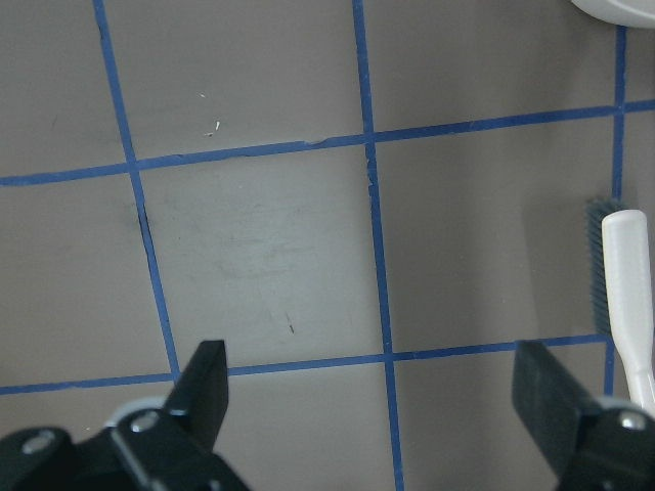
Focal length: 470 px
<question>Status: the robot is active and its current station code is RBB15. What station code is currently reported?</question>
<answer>The reported station code is RBB15.</answer>
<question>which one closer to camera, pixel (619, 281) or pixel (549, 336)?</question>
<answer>pixel (619, 281)</answer>
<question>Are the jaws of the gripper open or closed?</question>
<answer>The jaws of the gripper are open.</answer>
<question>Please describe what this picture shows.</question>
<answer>The picture shows a grey surface divided by a grid of blue lines, with a white-handled brush with dark bristles at the right, part of a white object in the upper right corner, and black gripper jaws at the lower edge.</answer>
